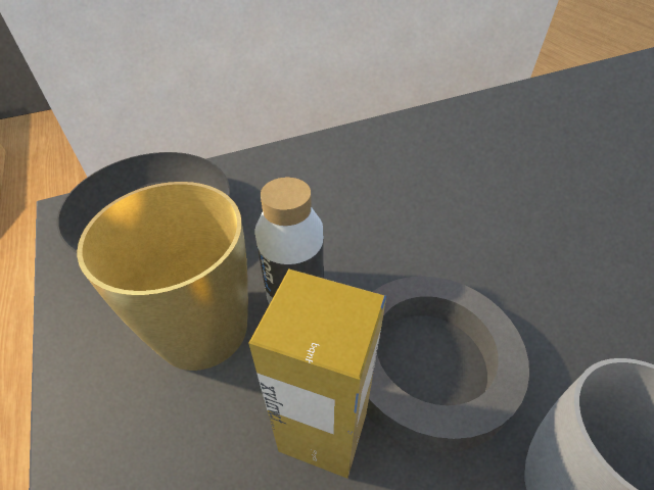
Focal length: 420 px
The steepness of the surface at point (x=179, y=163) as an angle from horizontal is 62 deg.
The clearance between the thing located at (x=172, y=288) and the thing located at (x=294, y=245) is 0.010m.
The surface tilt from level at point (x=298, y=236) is 65 deg.
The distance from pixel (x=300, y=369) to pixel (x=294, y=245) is 0.113m.
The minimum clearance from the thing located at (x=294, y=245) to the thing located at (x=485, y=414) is 0.033m.
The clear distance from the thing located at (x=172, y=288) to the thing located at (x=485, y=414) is 0.068m.
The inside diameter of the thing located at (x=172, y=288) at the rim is 0.080m.
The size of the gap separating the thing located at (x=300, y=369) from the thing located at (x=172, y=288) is 0.045m.
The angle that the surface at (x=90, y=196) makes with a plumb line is 31 deg.
